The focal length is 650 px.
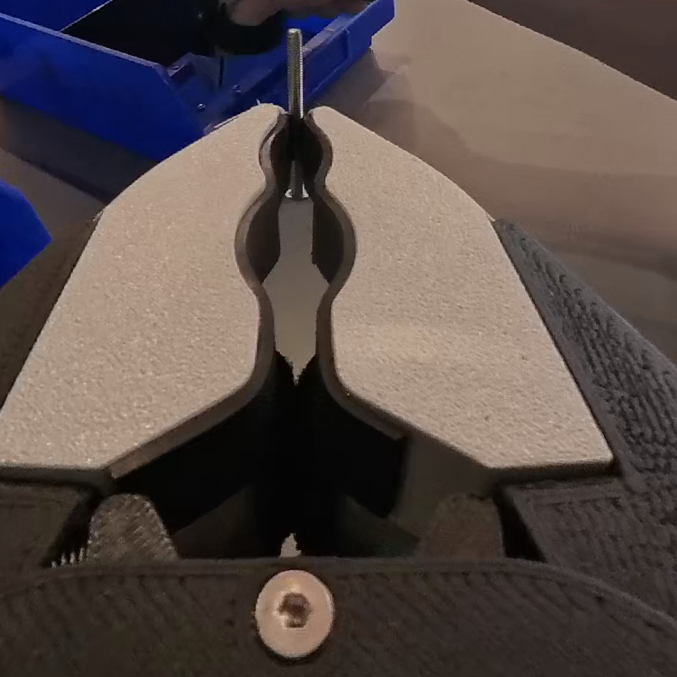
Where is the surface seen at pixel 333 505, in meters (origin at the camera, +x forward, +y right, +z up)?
(0.289, -0.004, -0.061)

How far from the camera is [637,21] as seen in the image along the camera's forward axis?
27.0 cm

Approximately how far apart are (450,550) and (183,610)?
0.02 metres

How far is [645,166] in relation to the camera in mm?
371

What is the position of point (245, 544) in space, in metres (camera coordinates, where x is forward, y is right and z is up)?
(0.285, -0.038, -0.074)

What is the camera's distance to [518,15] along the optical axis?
0.30 metres

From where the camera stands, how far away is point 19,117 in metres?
0.48

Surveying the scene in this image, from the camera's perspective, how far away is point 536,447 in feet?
0.23

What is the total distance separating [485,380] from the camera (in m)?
0.08

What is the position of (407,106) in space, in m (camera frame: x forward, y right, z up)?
(0.430, 0.047, 0.162)

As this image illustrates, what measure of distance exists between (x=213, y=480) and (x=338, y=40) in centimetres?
39.7

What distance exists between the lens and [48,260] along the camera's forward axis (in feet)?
0.28

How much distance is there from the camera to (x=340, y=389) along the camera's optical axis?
75 millimetres

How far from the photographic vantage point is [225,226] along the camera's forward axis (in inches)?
3.64
